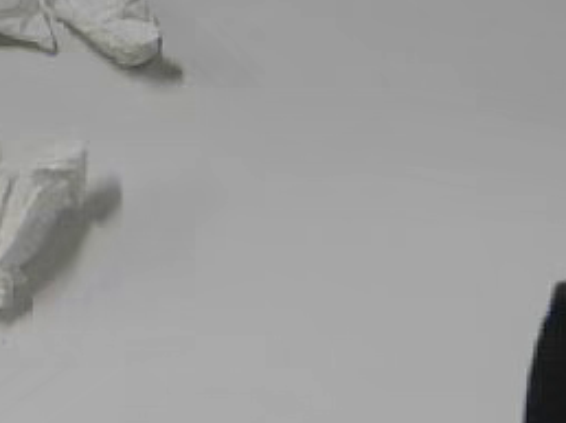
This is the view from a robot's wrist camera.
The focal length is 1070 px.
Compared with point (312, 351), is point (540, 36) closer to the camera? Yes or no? No.
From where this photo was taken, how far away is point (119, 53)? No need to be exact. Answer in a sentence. From the lens, point (119, 53) is about 16 inches away.
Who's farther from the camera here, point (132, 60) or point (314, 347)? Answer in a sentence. From the camera's viewpoint, the farther of point (132, 60) and point (314, 347) is point (132, 60).
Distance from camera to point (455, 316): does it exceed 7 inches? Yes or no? Yes.
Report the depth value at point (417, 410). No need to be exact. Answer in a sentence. Point (417, 410) lies at roughly 13 inches from the camera.
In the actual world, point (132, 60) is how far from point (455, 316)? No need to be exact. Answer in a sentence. The distance separating point (132, 60) and point (455, 316) is roughly 6 inches.
